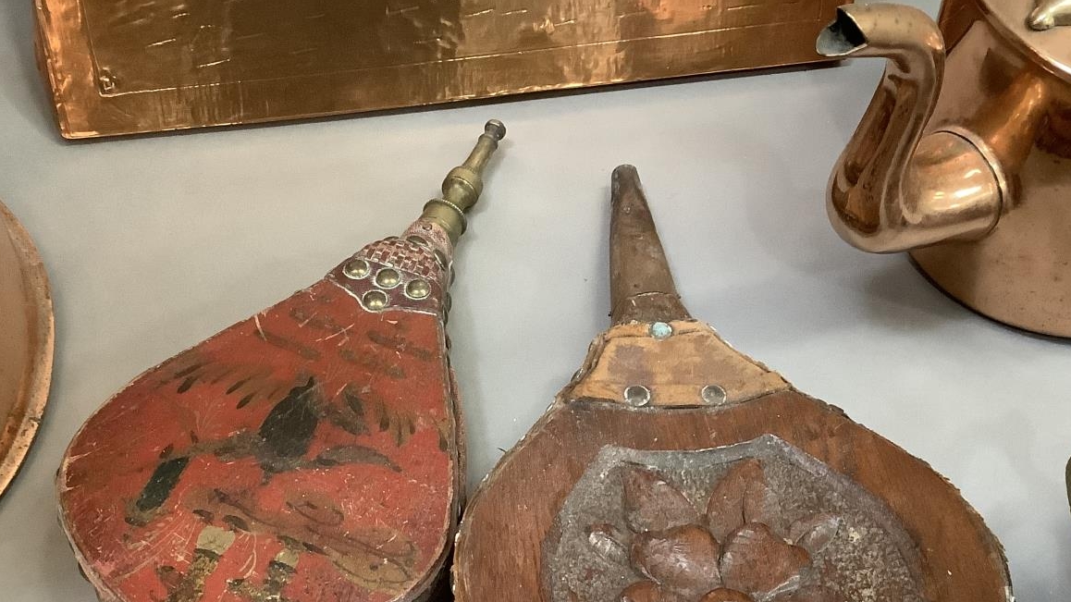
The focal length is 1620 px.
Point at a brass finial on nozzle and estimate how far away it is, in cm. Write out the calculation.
Pixel: (463, 183)
Edge pixels: (440, 226), (498, 120)
Span in pixels = √((498 - 440)² + (226 - 120)²) = 121 px
Actual span ≈ 5.8 cm
Depth = focal length · actual span / span in pixels = 1620 · 5.8 / 121 = 77.7 cm
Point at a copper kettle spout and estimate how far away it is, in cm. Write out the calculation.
Pixel: (901, 148)
Edge pixels: (876, 6), (929, 242)
Span in pixels = √((929 - 876)² + (242 - 6)²) = 242 px
Actual span ≈ 9.6 cm
Depth = focal length · actual span / span in pixels = 1620 · 9.6 / 242 = 64.3 cm
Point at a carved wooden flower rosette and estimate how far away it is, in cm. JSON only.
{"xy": [734, 583], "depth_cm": 61.1}
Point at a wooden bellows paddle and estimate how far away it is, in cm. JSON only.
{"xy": [246, 549], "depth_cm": 62.2}
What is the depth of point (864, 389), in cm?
73.6
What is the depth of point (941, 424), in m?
0.72
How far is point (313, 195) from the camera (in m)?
0.83
